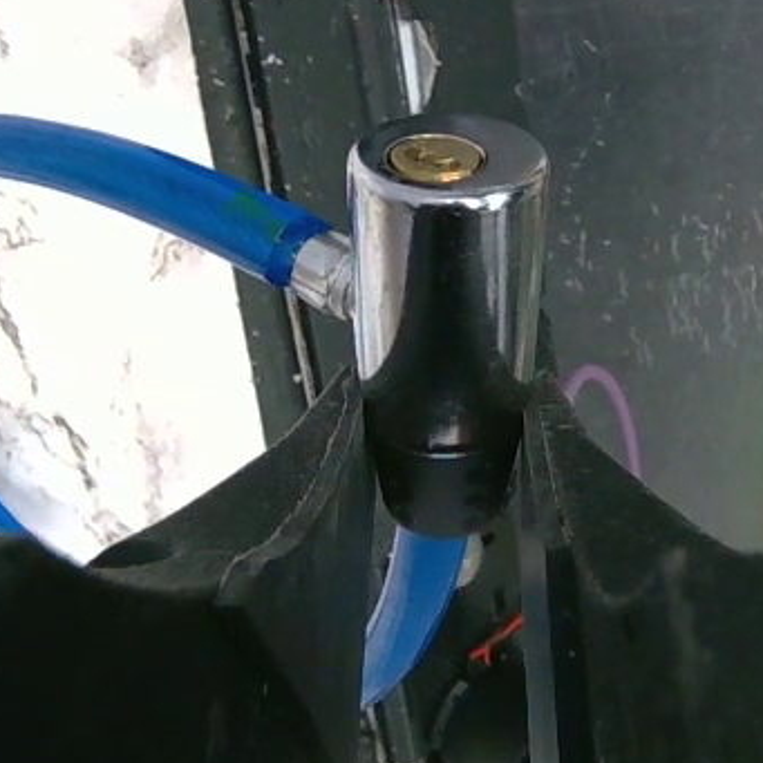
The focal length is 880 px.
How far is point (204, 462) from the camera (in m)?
0.338
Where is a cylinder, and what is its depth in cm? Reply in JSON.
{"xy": [448, 189], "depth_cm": 9.8}
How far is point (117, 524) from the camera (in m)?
0.321
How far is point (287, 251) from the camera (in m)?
0.128
